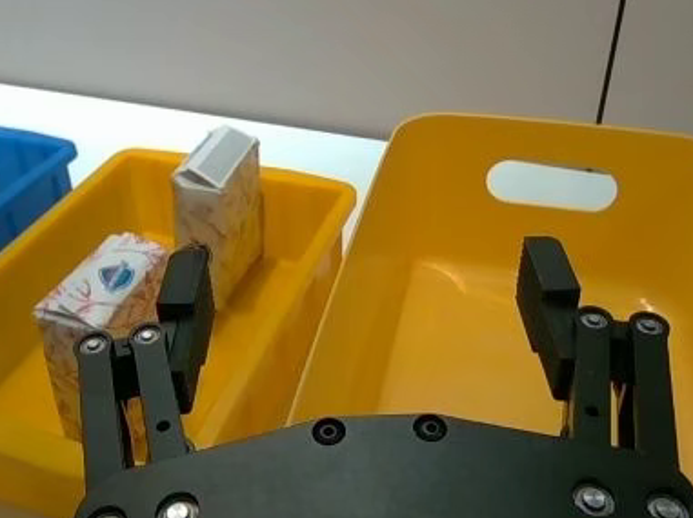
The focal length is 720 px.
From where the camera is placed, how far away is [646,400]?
0.144 m

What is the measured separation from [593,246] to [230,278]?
0.241m

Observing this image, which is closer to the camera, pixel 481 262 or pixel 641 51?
pixel 481 262

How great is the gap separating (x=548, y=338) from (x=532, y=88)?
0.488 m

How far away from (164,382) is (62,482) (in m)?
0.215

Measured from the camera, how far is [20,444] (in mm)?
306

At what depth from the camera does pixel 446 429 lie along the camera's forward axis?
0.122 m

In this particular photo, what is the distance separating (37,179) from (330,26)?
0.288 m

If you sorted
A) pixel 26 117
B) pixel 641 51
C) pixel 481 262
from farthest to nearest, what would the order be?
pixel 26 117 → pixel 641 51 → pixel 481 262

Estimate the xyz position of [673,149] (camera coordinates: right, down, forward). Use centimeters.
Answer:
(19.9, -6.7, 43.2)

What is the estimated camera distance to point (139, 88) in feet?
2.385

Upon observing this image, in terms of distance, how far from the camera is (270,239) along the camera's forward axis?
508 millimetres

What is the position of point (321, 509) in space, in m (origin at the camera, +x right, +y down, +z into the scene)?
(-0.004, 0.038, 0.111)

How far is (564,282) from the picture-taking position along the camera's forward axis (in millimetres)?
167

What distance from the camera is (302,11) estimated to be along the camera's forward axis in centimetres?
62.4

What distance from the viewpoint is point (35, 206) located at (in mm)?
495

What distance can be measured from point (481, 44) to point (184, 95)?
30.4cm

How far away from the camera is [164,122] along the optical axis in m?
0.702

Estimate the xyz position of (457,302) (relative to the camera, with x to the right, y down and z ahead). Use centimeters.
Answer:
(7.4, 2.8, 48.6)

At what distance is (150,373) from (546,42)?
0.517 metres

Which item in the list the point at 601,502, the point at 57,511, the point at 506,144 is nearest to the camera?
the point at 601,502

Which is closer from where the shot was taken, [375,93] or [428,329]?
[428,329]

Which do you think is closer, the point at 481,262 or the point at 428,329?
the point at 428,329
